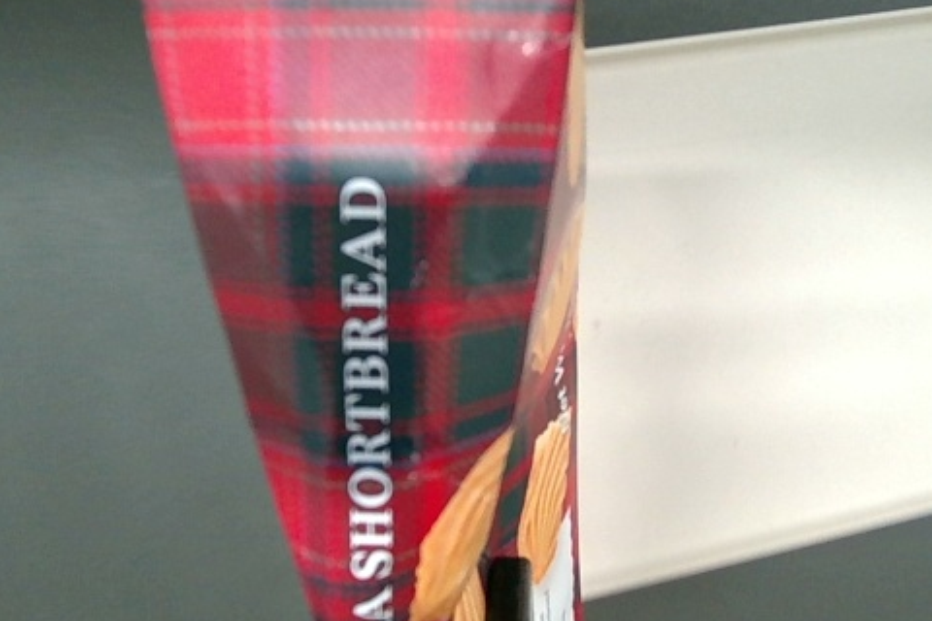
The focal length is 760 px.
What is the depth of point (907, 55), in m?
0.402
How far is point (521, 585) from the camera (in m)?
0.146
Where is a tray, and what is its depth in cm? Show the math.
Location: (833, 264)
Edge pixels: (821, 22), (884, 525)
Size in pixels = sqrt((884 - 821)^2 + (525 - 22)^2) = 507 px
Physical size ≈ 28.3 cm
Distance = focal length * physical size / size in pixels = 760 * 28.3 / 507 = 42.4 cm
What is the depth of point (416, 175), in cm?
7.1
